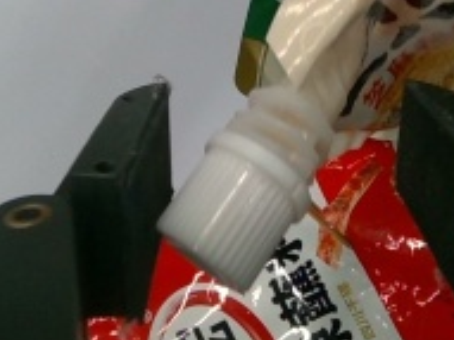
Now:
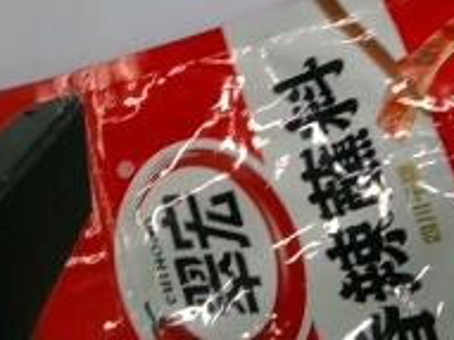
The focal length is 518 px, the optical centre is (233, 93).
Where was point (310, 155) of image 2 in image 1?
[276, 284]
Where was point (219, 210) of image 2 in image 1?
[218, 335]
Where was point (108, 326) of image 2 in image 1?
out of view
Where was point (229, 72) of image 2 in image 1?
hidden
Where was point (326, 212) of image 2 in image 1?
[294, 324]
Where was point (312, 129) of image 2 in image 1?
[274, 264]
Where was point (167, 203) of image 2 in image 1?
[179, 336]
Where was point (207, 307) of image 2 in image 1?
out of view
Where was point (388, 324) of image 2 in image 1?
out of view
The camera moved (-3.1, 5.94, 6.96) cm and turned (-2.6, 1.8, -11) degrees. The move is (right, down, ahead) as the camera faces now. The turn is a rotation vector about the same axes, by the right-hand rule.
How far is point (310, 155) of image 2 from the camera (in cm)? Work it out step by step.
In image 1: (276, 284)
Lens distortion: small
Without the rotation = (276, 284) rotated by (2.6, -1.8, 11) degrees = (225, 261)
Shift in y = 261 − 155 = 106 px
Pixels from centre = 261 − 93 = 168 px
Depth = (focal length × move down − pixels from centre × move ahead) ÷ shift = (518 × 5.94 − 168 × 6.96) ÷ 106 = (3076.92 − 1169.28) ÷ 106 = 1907.64 ÷ 106 = 18.0 cm
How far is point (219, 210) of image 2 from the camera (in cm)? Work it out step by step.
In image 1: (218, 335)
Lens distortion: small
Without the rotation = (218, 335) rotated by (2.6, -1.8, 11) degrees = (159, 299)
Shift in y = 299 − 210 = 89 px
Pixels from centre = 299 − 93 = 206 px
Depth = (focal length × move down − pixels from centre × move ahead) ÷ shift = (518 × 5.94 − 206 × 6.96) ÷ 89 = (3076.92 − 1433.76) ÷ 89 = 1643.16 ÷ 89 = 18.5 cm
